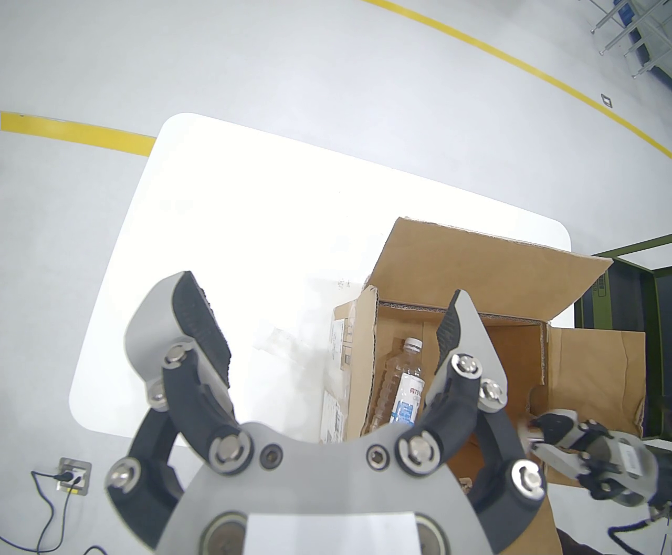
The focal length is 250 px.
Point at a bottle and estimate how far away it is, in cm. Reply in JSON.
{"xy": [397, 403], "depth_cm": 39.9}
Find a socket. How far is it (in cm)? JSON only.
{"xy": [80, 469], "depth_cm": 80.0}
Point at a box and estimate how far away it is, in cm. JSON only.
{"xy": [518, 286], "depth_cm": 30.8}
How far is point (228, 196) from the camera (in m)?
0.472
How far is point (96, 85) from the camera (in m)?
1.068
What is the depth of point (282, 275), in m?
0.465
